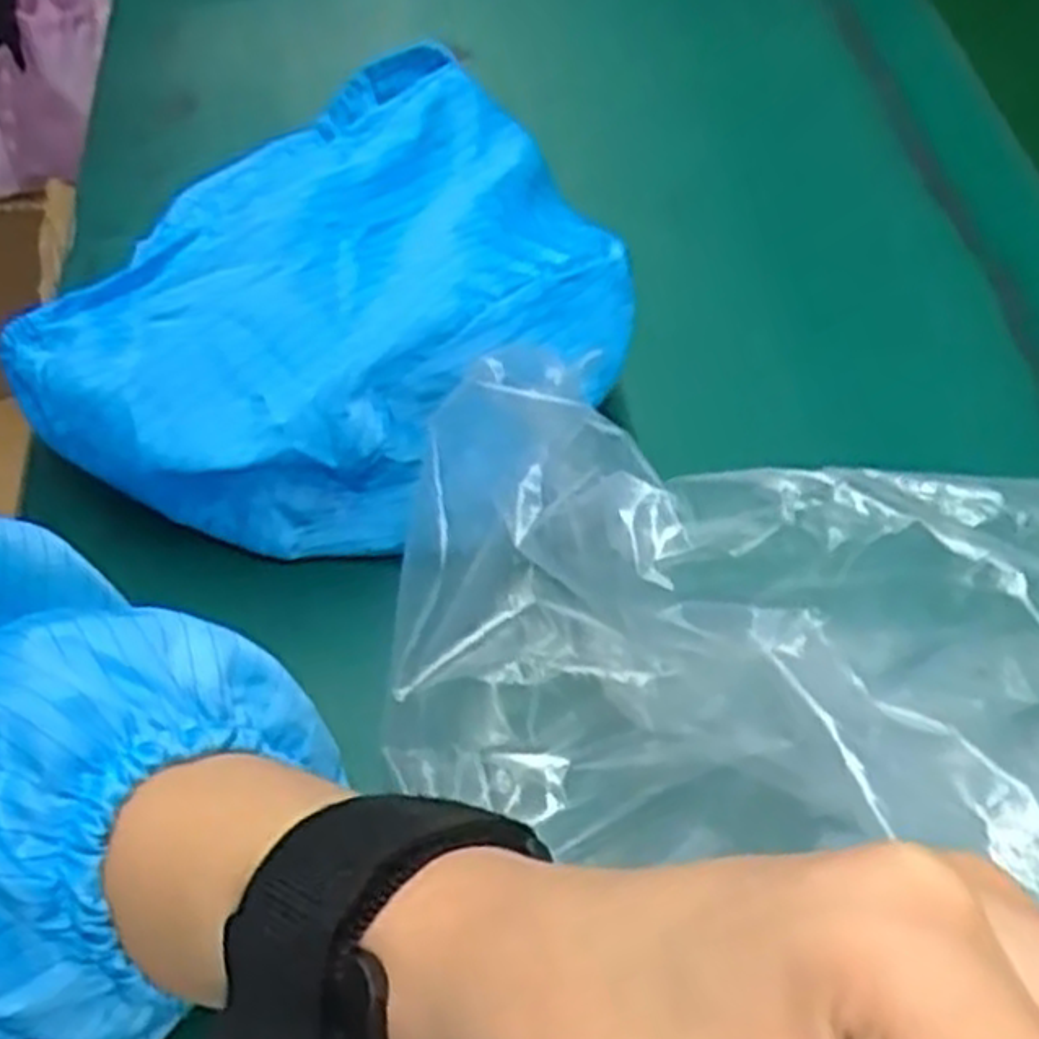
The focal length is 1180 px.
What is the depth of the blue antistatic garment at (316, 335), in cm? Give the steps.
Edge pixels: (86, 474), (531, 137)
Physical span ≈ 17.7 cm
Apparent span = √((531 − 86)² + (474 − 137)²) = 558 px
Depth = focal length × physical span / apparent span = 1180 × 17.7 / 558 = 37.4 cm
